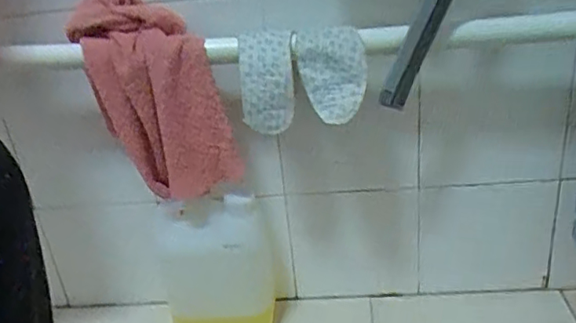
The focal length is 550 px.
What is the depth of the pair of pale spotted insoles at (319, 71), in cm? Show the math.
Edges: (239, 76), (367, 75)
Actual size ≈ 15.4 cm
Size in pixels = sqrt((367 - 239)^2 + (76 - 75)^2) = 128 px
Distance from the camera = focal length * actual size / size in pixels = 550 * 15.4 / 128 = 66.2 cm
